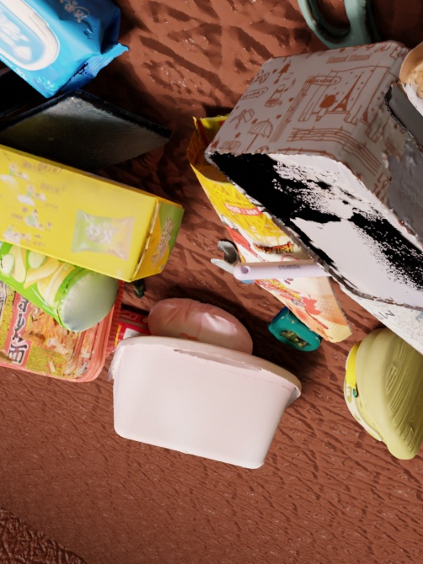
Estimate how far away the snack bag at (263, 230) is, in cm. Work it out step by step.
Endpoints: (194, 118), (336, 342)
Real span: about 21.5 cm
Apparent span = sqrt((336 - 194)^2 + (342 - 118)^2) = 265 px
Focal length: about 770 px
Distance from the camera = focal length * real span / apparent span = 770 * 21.5 / 265 = 62.5 cm
